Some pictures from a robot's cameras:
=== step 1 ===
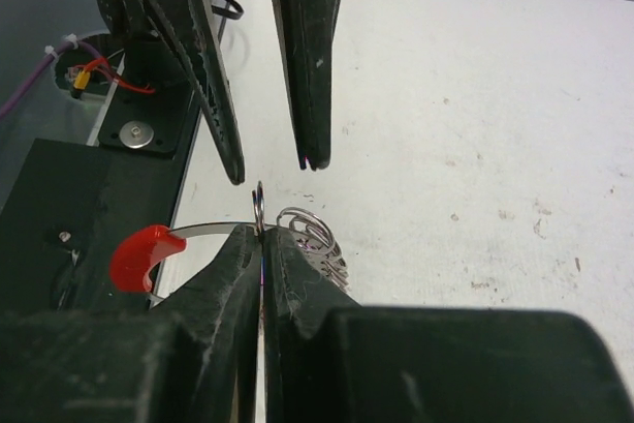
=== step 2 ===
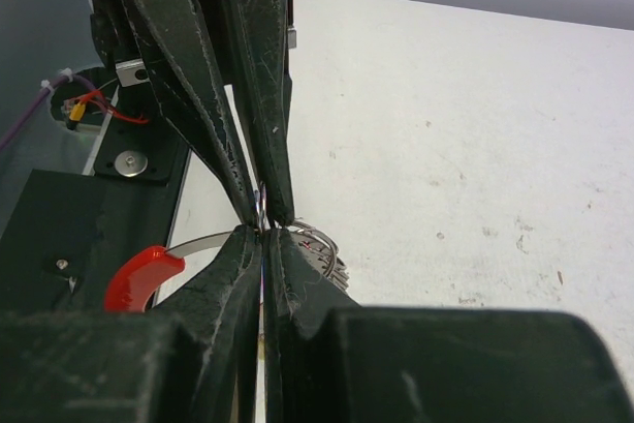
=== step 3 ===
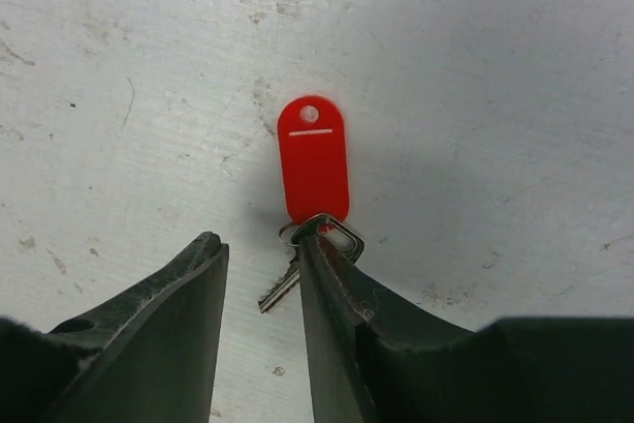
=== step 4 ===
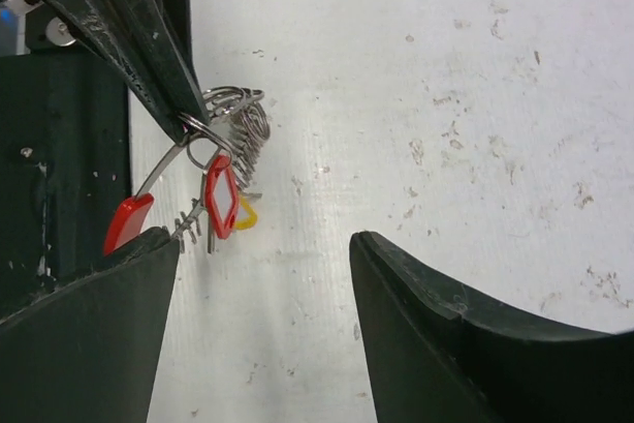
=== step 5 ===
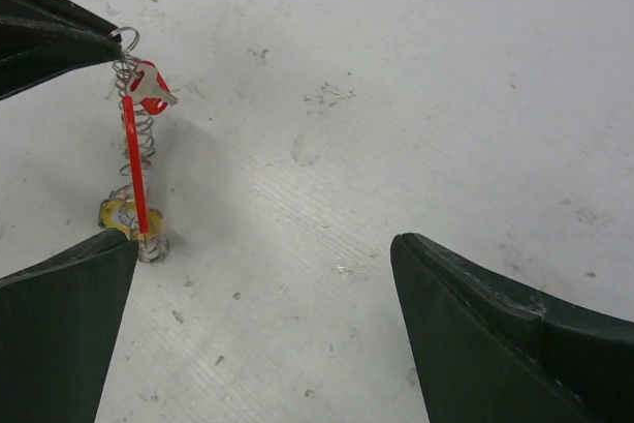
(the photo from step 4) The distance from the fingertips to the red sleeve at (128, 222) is 2.1 inches.
